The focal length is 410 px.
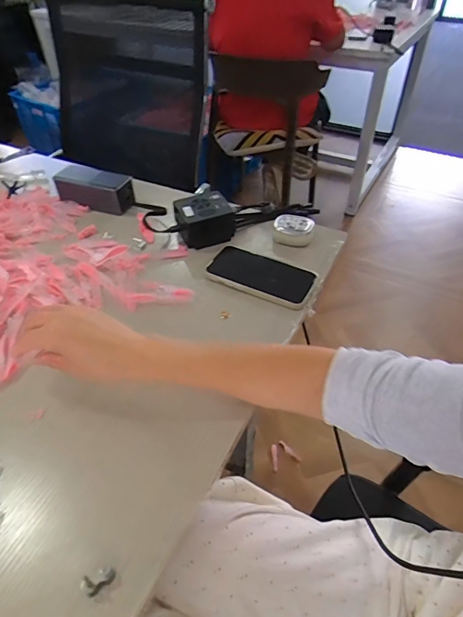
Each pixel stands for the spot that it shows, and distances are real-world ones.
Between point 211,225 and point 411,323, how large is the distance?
51.09 inches

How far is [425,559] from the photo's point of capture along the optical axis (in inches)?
17.38

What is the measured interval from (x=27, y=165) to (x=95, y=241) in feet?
1.001

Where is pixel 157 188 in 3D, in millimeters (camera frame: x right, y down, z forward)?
(-131, -212, 719)

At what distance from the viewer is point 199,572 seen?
0.364m

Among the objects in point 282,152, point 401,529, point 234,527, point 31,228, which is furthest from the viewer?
point 282,152

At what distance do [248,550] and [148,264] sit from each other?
0.369 meters

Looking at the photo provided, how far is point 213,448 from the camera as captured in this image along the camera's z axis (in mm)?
413

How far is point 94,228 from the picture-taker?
24.65 inches

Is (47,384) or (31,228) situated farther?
(31,228)

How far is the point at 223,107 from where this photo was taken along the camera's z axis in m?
1.591

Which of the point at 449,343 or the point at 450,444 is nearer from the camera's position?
the point at 450,444

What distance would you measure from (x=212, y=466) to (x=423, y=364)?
0.222 meters

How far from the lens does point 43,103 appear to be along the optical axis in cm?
200.2

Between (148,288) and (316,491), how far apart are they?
842 mm

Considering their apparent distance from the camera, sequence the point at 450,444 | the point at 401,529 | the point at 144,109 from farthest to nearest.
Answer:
the point at 144,109 > the point at 401,529 > the point at 450,444

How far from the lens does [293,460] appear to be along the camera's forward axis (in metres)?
1.131

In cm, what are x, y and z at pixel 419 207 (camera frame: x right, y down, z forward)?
(104.6, -56.3, 226.7)

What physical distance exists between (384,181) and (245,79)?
1432mm

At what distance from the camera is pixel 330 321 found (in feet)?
5.176

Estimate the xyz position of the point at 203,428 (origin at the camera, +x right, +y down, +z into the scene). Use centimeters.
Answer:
(-2.9, 12.4, 41.9)

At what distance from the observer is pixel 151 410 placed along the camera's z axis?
41.9cm

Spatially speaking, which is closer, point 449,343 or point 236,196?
point 449,343
